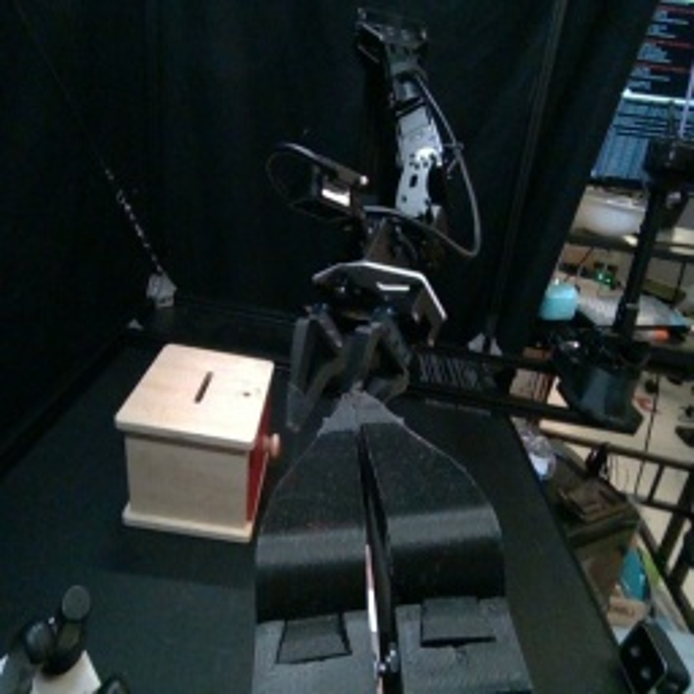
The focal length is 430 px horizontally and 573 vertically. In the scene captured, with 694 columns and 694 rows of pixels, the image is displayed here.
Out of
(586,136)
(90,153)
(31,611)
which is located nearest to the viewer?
(31,611)

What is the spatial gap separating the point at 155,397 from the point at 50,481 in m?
0.160

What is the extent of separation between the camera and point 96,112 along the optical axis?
61.0 centimetres

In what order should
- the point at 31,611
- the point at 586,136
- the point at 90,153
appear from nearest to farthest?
the point at 31,611
the point at 90,153
the point at 586,136

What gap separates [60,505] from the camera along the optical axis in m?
0.460

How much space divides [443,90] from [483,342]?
36.6 centimetres

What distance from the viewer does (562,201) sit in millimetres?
776

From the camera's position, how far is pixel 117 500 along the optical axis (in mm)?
476

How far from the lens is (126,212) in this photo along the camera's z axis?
0.689m

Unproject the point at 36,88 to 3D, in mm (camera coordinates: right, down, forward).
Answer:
(-371, -234, 500)

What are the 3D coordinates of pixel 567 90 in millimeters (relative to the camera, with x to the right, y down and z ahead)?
(399, -355, 766)

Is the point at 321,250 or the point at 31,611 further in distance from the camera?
the point at 321,250

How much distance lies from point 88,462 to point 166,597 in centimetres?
19.3

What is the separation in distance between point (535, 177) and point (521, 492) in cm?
46.3

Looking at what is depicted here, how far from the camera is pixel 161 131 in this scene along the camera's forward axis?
30.05 inches

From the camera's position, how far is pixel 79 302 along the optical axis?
0.610 meters

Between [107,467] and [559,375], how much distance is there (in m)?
0.713

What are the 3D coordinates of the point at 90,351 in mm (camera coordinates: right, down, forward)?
(-393, 1, 644)

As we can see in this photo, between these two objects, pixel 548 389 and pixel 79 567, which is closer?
pixel 79 567

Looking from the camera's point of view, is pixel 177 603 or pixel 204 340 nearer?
pixel 177 603

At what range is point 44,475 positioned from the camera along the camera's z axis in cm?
48.6

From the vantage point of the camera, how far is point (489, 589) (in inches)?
2.82

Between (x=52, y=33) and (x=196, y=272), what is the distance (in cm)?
37.9
